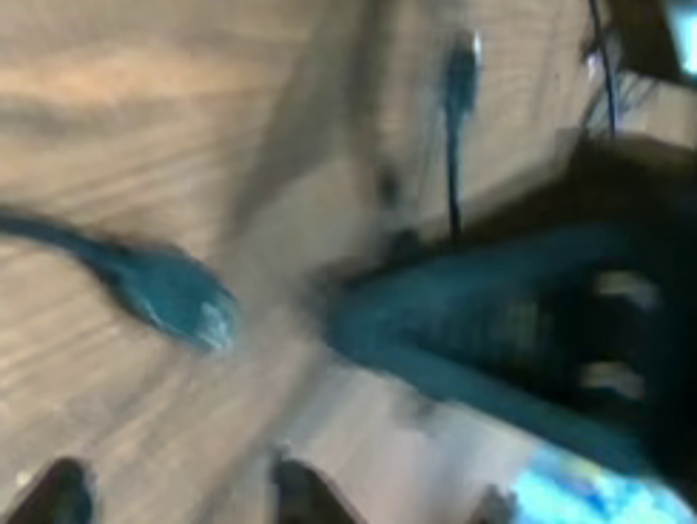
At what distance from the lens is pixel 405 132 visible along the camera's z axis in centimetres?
31.8

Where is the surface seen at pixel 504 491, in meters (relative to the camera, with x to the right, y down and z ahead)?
(0.113, 0.170, 0.738)

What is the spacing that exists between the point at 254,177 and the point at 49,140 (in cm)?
7.9

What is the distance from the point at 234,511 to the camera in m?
0.275

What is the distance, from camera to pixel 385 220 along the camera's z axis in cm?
32.5

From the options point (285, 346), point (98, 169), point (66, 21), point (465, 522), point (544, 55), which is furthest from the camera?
point (465, 522)

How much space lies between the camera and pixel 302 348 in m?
0.289

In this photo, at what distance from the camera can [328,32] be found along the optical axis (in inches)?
9.45

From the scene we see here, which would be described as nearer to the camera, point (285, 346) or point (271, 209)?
point (271, 209)

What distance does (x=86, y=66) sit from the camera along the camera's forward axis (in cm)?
15.5

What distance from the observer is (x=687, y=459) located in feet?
0.712

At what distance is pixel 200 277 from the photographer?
0.688 ft

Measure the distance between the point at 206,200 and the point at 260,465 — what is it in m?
0.107

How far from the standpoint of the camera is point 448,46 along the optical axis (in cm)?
33.5

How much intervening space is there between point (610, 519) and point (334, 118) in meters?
1.048

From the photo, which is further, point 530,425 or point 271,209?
point 271,209

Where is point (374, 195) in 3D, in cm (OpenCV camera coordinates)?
(0.7, -2.2, 30.6)

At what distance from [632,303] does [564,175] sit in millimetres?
40

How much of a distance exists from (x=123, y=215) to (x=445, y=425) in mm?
345

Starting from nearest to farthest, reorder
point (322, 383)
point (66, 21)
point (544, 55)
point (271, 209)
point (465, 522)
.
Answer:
point (66, 21) → point (271, 209) → point (322, 383) → point (544, 55) → point (465, 522)

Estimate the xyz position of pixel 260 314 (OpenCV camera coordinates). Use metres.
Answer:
(-0.025, 0.014, 0.253)

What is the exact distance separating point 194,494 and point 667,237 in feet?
0.433

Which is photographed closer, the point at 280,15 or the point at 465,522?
the point at 280,15
